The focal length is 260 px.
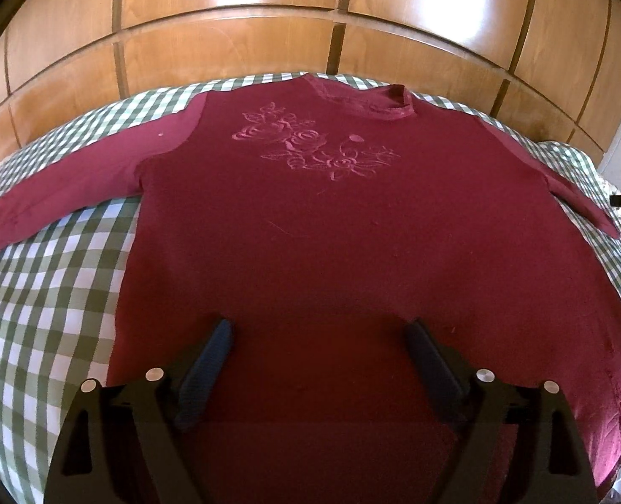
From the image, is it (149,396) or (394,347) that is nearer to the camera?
(149,396)

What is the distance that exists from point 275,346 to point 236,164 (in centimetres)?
12.0

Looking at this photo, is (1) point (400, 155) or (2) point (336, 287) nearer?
(2) point (336, 287)

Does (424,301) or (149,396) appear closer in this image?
(149,396)

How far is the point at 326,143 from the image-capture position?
185mm

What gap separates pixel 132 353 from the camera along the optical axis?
0.09 metres

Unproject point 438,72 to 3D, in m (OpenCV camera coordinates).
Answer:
(0.248, -0.355, 0.374)

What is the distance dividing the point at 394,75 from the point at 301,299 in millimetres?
471

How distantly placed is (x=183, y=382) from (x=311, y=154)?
0.16 m

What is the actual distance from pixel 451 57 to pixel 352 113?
14.45 inches

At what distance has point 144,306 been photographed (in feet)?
0.34

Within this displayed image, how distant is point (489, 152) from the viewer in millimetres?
213

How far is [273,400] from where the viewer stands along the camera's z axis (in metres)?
0.09

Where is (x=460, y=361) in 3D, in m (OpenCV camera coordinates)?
(0.052, 0.038, 0.073)

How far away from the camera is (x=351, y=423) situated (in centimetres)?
8.0

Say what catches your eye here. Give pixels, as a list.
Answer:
- green checked cloth (47, 293)
- wooden panels (236, 37)

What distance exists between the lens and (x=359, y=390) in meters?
0.09

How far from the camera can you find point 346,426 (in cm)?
8.0
